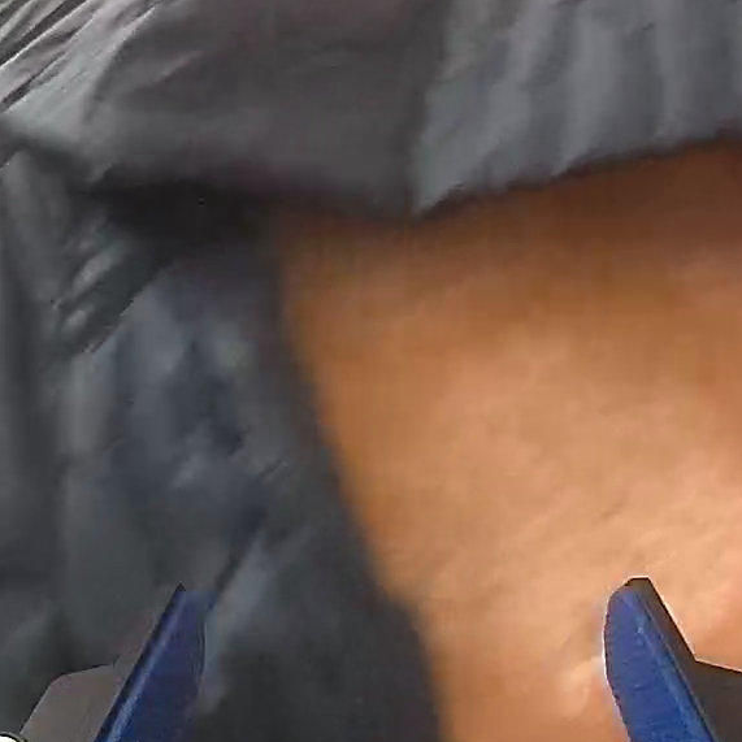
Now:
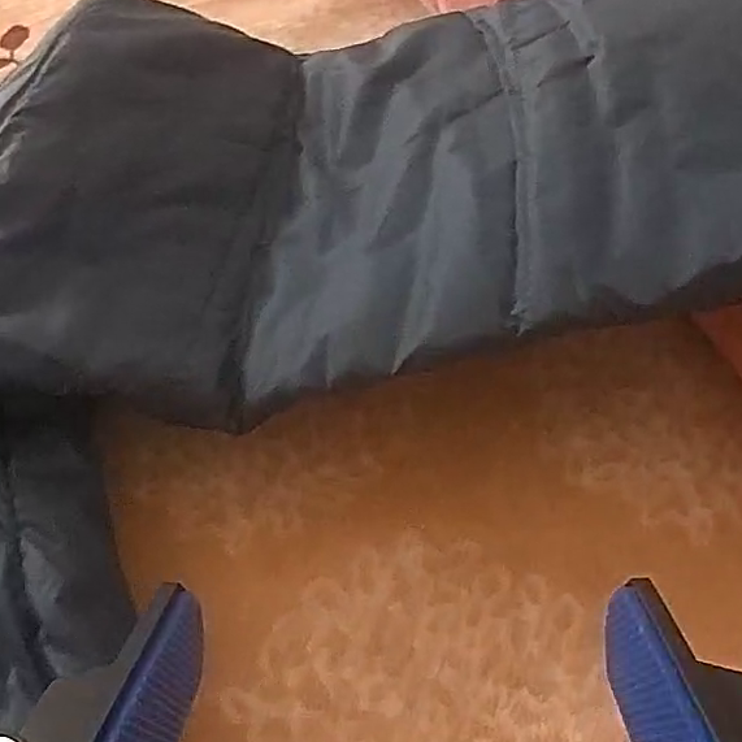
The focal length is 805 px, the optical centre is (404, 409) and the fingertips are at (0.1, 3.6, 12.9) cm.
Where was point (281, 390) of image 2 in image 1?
[453, 191]
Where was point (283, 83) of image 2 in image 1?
out of view
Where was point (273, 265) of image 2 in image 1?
[431, 101]
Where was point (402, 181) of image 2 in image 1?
[547, 38]
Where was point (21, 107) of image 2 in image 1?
out of view
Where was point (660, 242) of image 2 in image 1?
out of view
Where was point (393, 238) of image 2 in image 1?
[545, 79]
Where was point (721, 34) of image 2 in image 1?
out of view
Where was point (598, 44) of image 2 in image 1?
out of view
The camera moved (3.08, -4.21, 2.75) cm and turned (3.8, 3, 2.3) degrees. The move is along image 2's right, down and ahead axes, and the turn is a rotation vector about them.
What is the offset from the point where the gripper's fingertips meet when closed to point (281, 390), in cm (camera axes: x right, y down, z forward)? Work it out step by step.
Same point in image 1: (453, 191)
Lens distortion: small
With the camera's turn undone = (453, 191) rotated by (-3.8, -3, -2.3) degrees = (403, 247)
Parallax in y = 247 - 390 = -143 px
Pixels from centre = 247 - 409 = -162 px
Depth = (focal length · move down - pixels from centre · move ahead) / parallax = (805 · (-4.21) - (-162) · 2.75) / (-143) = (-3389.05 - (-445.5)) / (-143) = -2943.55 / (-143) = 20.6 cm
Right of the camera = (x - centre x) · depth / focal length = (281 - 404) · 20.6 / 805 = -3.1 cm
Down from the camera = (y - centre y) · depth / focal length = (390 - 409) · 20.6 / 805 = -0.5 cm
From the fingertips = (right, down, depth) - fingertips = (-3.1, -0.5, 20.6) - (0.1, 3.6, 12.9) = (-3.2, -4.1, 7.7) cm
Between the fingers? no
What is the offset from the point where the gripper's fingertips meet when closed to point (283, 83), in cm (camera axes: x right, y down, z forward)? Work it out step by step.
Same point in image 1: out of view, so can't triangulate
Estimated depth ≈ 27.0 cm
Right of the camera ≈ -4.3 cm
Down from the camera ≈ -11.7 cm
From the fingertips = (right, down, depth) - fingertips = (-4.3, -11.7, 27.0) - (0.1, 3.6, 12.9) = (-4.4, -15.3, 14.1) cm
Between the fingers? no
